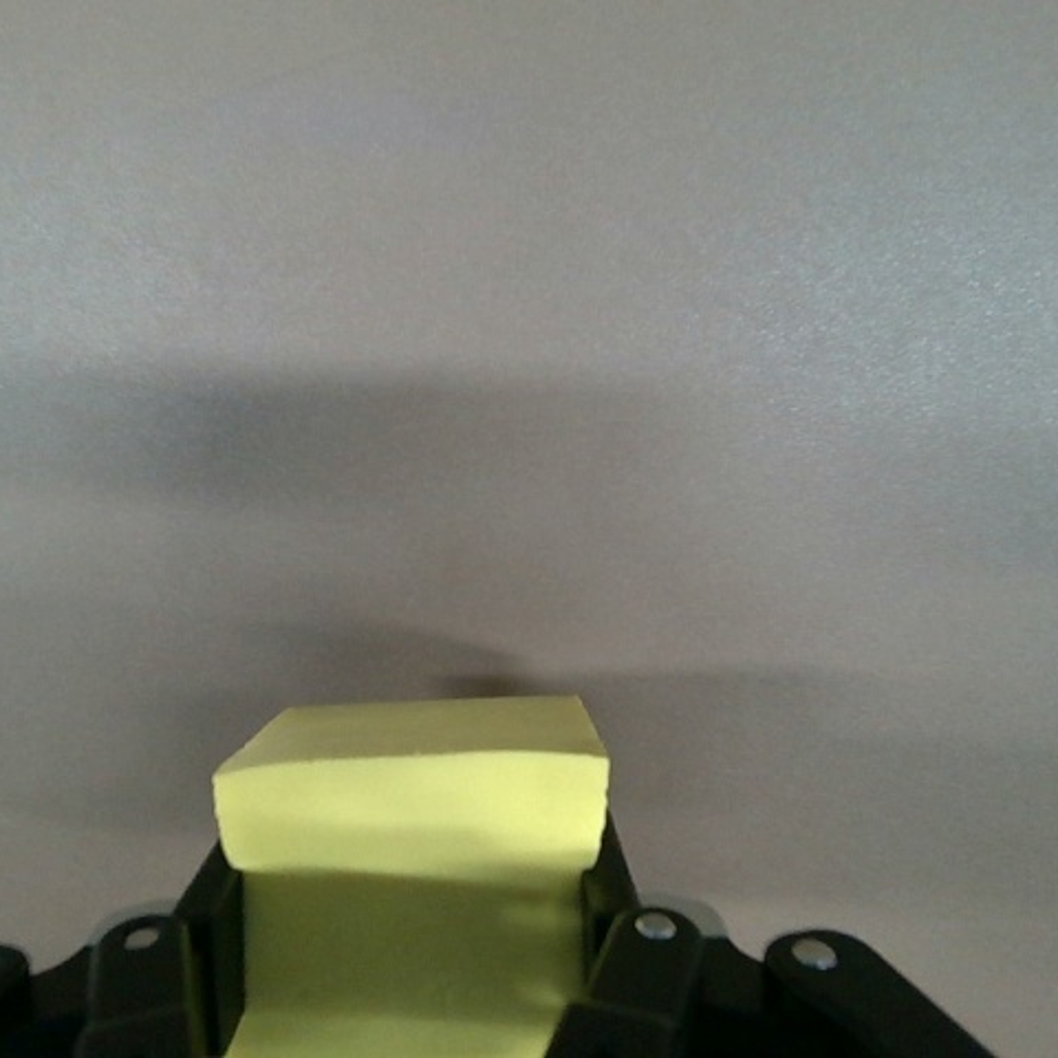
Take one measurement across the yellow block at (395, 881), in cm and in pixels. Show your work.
True size ≈ 5.1 cm
Endpoints: (246, 886), (579, 876)
Size in pixels = √((579 - 246)² + (886 - 876)²) = 333 px
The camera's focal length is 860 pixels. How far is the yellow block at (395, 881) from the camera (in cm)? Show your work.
Distance from the camera = focal length · true size / size in pixels = 860 · 5.1 / 333 = 13.2 cm
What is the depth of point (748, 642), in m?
0.212
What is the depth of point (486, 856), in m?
0.129
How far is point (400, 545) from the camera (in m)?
0.221
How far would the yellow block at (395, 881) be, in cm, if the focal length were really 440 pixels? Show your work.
Distance from the camera = focal length · true size / size in pixels = 440 · 5.1 / 333 = 6.7 cm
